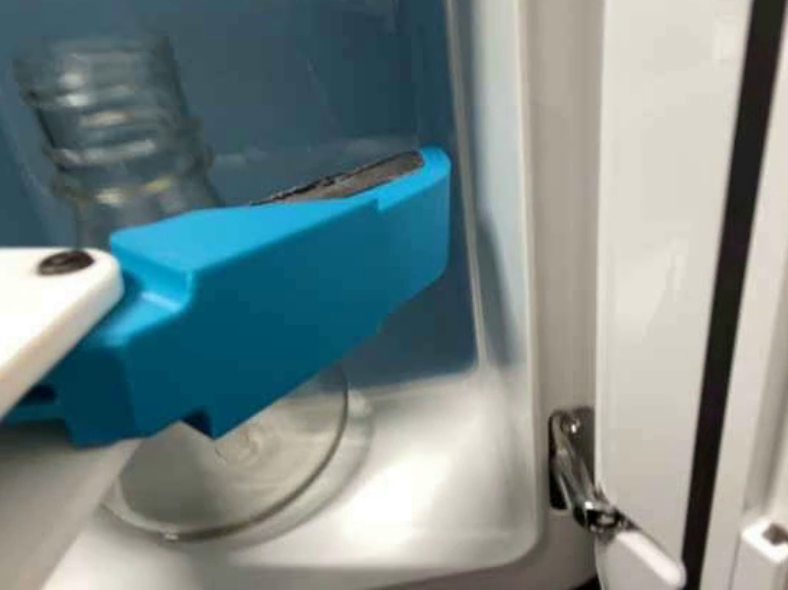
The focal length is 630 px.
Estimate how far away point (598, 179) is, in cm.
12.7
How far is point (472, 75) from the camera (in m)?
0.169
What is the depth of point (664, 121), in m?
0.105
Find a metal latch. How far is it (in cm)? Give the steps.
Position in the image: (570, 424)
Opposite edges: (560, 409), (606, 540)
Apparent span = √((606 − 560)² + (540 − 409)²) = 139 px
Actual span ≈ 3.4 cm
Distance from the camera = focal length × actual span / apparent span = 630 × 3.4 / 139 = 15.4 cm
